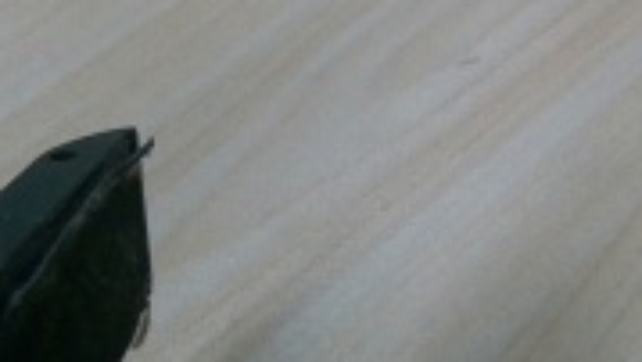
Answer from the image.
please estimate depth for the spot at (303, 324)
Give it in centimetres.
About 12.8 cm.

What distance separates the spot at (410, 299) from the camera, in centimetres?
About 12.9 cm.

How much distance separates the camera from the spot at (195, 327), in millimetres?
About 128 mm.

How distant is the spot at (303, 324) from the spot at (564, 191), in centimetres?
About 5.1 cm.

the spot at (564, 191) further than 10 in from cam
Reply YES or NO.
NO.

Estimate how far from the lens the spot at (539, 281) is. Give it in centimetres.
About 12.9 cm.

